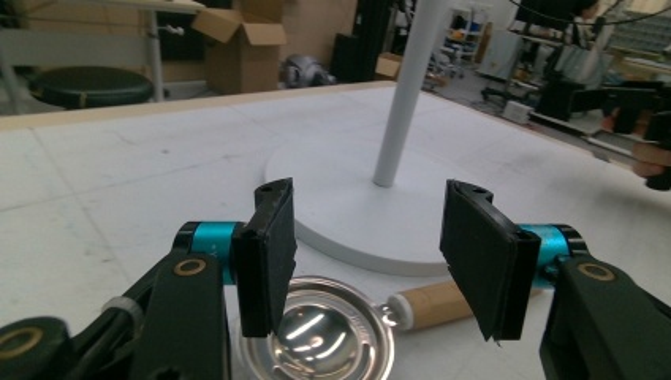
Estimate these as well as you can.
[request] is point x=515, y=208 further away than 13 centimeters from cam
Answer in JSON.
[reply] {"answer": true}
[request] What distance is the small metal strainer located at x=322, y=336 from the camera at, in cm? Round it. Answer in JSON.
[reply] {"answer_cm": 17}
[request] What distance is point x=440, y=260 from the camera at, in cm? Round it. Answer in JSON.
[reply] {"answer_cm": 23}
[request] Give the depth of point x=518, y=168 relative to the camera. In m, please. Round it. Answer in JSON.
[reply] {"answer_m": 0.42}
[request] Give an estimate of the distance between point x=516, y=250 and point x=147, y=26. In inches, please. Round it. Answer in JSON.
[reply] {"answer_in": 80}
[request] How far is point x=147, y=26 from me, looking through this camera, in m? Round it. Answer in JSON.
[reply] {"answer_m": 1.68}
